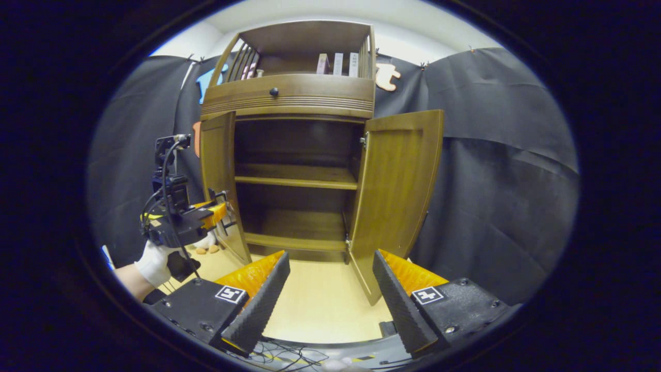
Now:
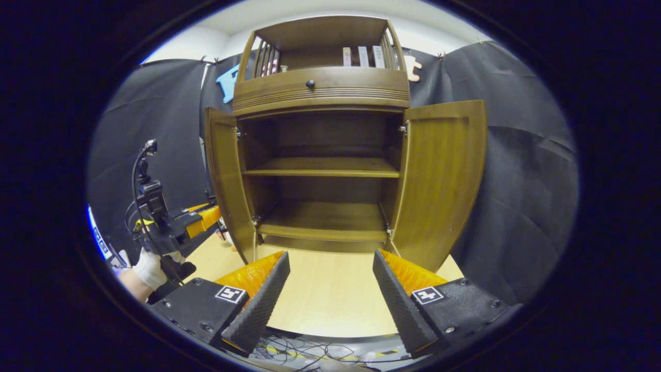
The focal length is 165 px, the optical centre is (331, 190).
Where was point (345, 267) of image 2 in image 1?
[304, 276]
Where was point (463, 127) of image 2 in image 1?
[417, 139]
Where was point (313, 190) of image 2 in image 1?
[277, 198]
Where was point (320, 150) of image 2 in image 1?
[286, 157]
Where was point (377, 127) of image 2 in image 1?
[344, 137]
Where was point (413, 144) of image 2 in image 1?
[371, 156]
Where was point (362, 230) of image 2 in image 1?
[325, 239]
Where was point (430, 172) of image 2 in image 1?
[384, 185]
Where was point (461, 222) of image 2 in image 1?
[410, 239]
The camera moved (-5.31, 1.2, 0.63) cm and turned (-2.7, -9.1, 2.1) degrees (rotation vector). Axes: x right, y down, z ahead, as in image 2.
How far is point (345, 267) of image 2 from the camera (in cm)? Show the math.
In image 1: (304, 276)
Lens distortion: too large to triangulate
Depth by eye: about 55.9 cm
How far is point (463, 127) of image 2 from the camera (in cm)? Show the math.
In image 1: (417, 139)
Lens distortion: too large to triangulate
Depth by eye: about 19.1 cm
